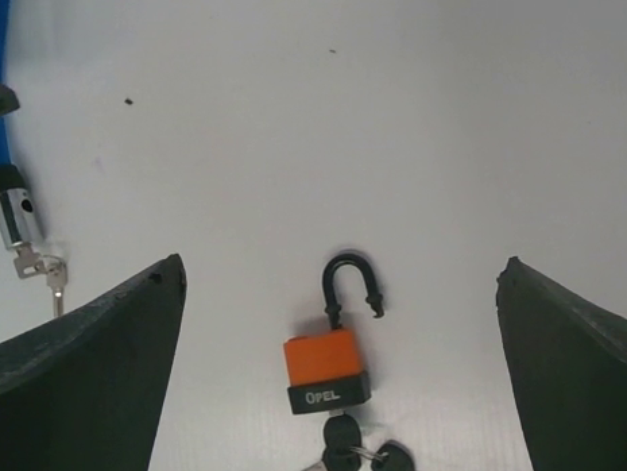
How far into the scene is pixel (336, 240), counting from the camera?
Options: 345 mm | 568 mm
345 mm
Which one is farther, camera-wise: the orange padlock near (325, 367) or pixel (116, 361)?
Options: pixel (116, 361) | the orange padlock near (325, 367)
the orange padlock near (325, 367)
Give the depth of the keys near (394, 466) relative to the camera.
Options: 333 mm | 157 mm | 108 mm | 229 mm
333 mm
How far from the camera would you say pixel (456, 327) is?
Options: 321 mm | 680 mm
321 mm
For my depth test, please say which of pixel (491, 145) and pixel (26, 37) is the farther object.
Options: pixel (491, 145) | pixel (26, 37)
pixel (26, 37)
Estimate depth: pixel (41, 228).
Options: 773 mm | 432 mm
432 mm
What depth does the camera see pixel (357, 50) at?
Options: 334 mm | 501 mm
334 mm
